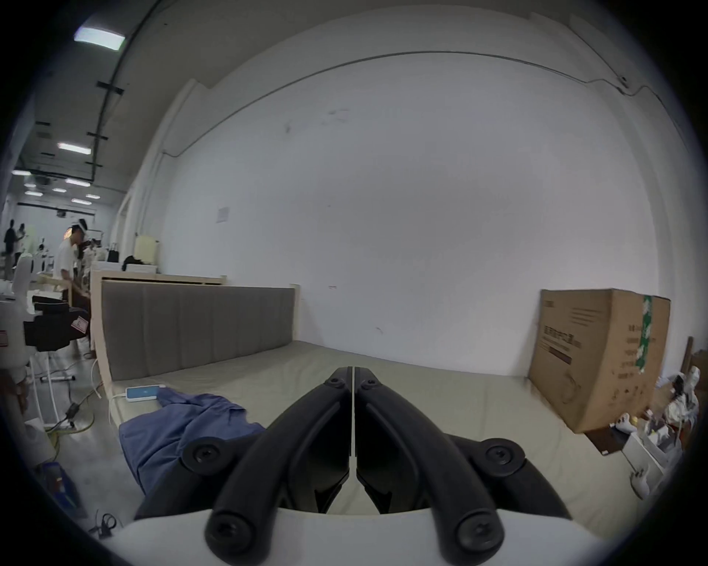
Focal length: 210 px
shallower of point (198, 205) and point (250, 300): point (250, 300)
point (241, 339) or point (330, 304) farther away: point (330, 304)
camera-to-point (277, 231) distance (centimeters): 153
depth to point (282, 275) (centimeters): 149
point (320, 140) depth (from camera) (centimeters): 143
